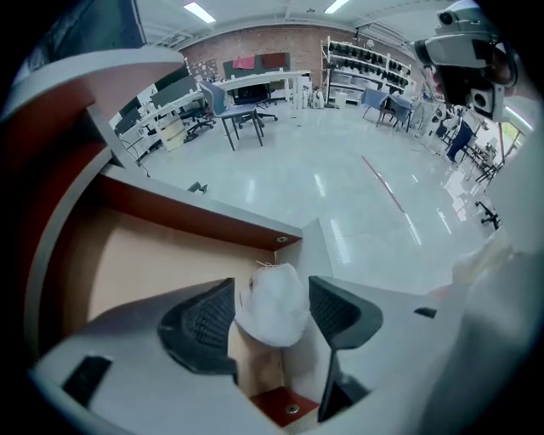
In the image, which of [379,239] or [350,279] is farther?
[379,239]

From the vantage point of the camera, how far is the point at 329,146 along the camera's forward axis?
52.00 inches

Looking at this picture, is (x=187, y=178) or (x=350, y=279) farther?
(x=187, y=178)

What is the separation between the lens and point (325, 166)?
111.4cm

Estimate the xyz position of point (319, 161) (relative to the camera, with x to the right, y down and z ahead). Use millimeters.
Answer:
(463, -549, 1164)

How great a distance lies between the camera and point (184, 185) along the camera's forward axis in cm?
116.7

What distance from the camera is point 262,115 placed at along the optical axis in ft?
6.277

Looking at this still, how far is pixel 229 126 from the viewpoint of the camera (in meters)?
1.928

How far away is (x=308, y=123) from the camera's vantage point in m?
1.782

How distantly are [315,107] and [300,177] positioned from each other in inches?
107.66

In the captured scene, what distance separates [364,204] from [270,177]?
0.781 m

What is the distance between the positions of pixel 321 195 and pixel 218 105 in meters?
1.384

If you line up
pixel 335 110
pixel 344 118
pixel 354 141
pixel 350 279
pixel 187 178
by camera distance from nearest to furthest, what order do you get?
1. pixel 350 279
2. pixel 187 178
3. pixel 354 141
4. pixel 344 118
5. pixel 335 110

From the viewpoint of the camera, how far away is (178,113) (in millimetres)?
1720

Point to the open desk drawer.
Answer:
[161,254]

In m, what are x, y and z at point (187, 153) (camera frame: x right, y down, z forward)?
(-1.293, -0.967, 1.632)

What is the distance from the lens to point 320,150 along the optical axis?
50.16 inches

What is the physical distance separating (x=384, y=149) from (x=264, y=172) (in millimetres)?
1673
